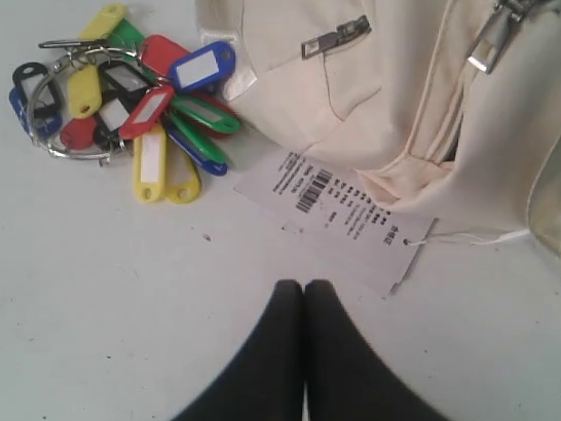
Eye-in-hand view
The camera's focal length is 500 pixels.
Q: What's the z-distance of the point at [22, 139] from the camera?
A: About 30.6 cm from the camera.
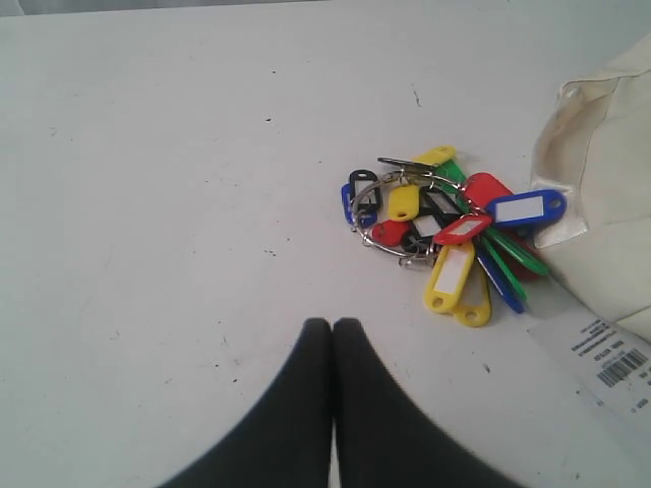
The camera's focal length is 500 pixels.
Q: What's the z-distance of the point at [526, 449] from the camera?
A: About 22.3 cm from the camera.
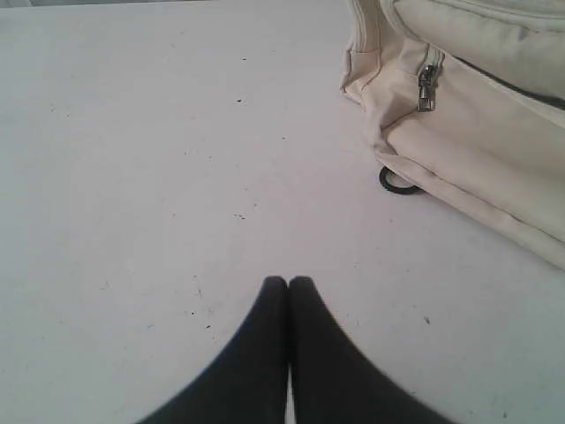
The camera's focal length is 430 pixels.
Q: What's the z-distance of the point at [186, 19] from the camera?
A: About 58.7 cm from the camera.
